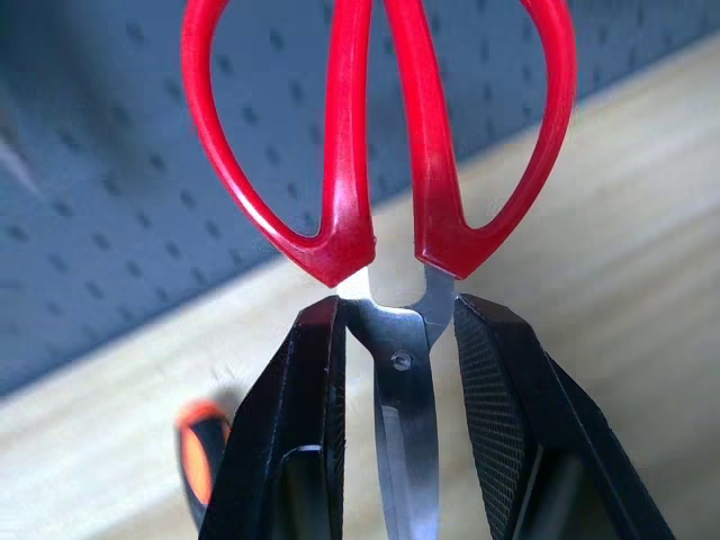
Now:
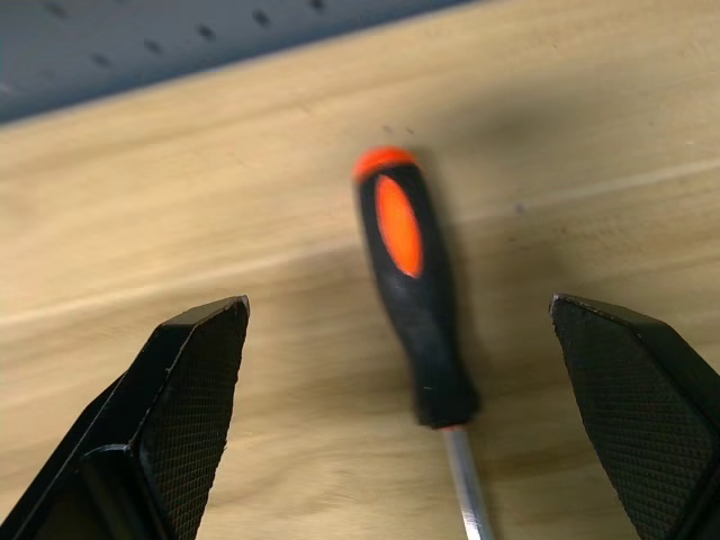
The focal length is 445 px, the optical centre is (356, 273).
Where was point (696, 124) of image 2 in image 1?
hidden
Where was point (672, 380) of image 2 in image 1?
on the gripper
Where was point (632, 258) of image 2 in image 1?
hidden
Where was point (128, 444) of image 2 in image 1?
on the gripper
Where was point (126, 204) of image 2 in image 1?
[47, 469]
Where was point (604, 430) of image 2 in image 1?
on the gripper
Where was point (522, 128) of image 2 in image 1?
hidden
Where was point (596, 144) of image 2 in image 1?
hidden
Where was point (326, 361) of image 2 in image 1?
out of view
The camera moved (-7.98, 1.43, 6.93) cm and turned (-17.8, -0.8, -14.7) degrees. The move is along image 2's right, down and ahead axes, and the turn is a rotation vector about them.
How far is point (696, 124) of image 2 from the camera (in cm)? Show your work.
In image 1: hidden, so can't triangulate
Estimated depth ~ 15.7 cm
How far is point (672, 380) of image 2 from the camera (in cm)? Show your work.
In image 1: it moves with the camera, so can't triangulate
Estimated depth ~ 6.4 cm
